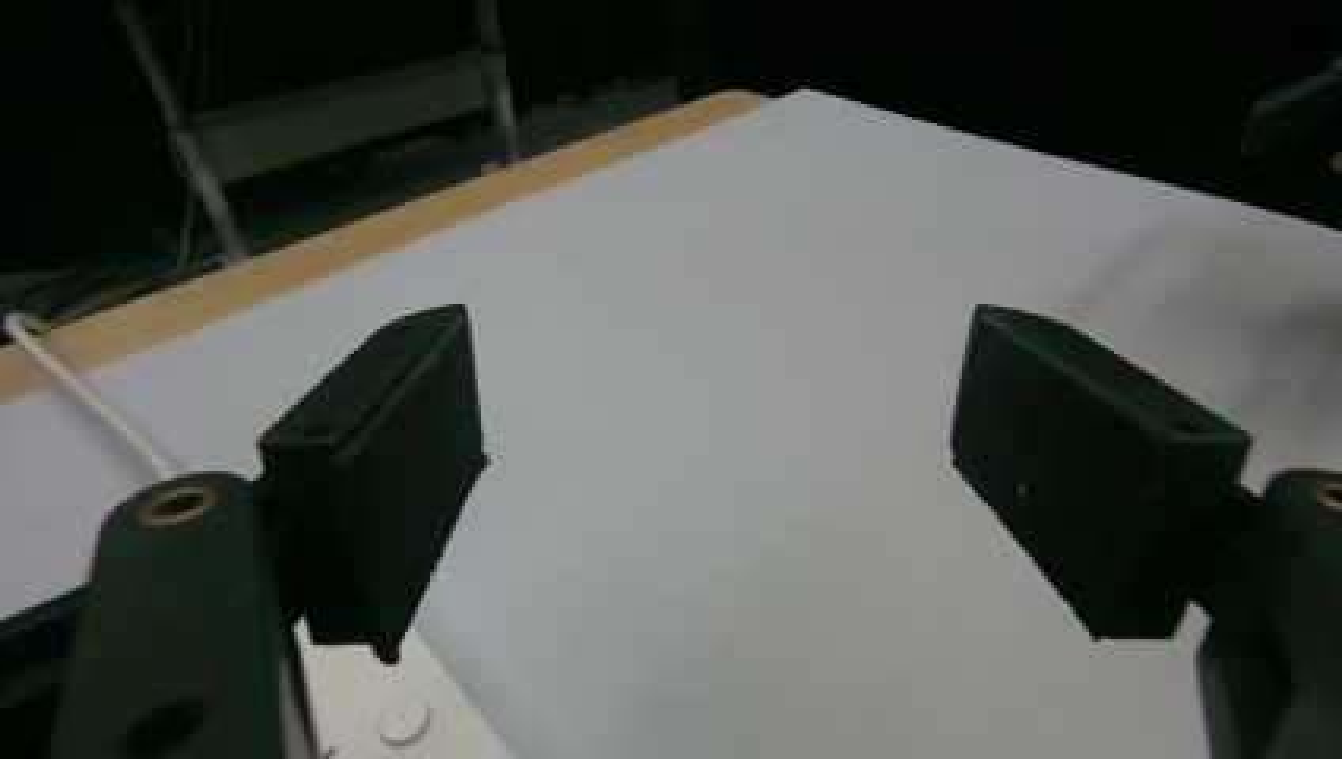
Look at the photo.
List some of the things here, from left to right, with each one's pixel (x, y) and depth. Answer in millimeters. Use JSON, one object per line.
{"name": "white cable", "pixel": [20, 327], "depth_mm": 382}
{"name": "grey metal stand", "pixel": [219, 147], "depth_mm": 1479}

